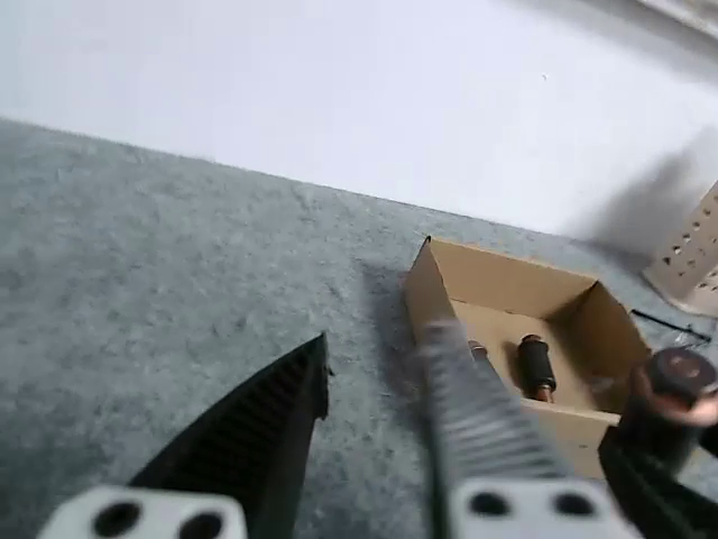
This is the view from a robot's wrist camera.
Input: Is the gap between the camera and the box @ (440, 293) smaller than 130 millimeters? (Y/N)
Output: N
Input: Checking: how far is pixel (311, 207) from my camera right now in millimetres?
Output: 436
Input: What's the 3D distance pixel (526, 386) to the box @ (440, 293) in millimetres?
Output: 89
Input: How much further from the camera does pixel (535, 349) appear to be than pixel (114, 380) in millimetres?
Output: 110
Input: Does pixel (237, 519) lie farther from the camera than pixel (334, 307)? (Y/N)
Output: N
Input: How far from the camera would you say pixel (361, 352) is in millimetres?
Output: 312
